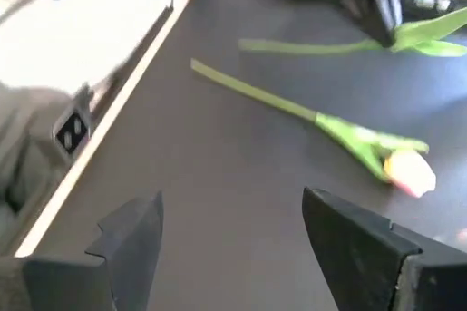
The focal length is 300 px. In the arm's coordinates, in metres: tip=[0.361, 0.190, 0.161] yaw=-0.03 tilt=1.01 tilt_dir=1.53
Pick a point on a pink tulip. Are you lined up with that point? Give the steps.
Pink tulip: pixel (405, 167)
Where the gripper would land, going straight down: (221, 293)
Error right in the image ~ 0.178 m
Error up in the image ~ 0.105 m
Image right, in the arm's axes = (cos(yaw), sin(yaw)) = (cos(-0.03), sin(-0.03)) = (1.000, -0.030)
Image up, in the arm's axes = (-sin(yaw), cos(yaw)) = (0.030, 1.000)
Move = error right * image right + error up * image up = 0.178 * (1.000, -0.030) + 0.105 * (0.030, 1.000) = (0.181, 0.100) m
Goal = tip + move = (0.361, 0.190) + (0.181, 0.100) = (0.542, 0.290) m
Length of the move = sqrt(0.181**2 + 0.100**2) = 0.207 m
Lined up (within 0.02 m)? 0.207 >= 0.02, so no
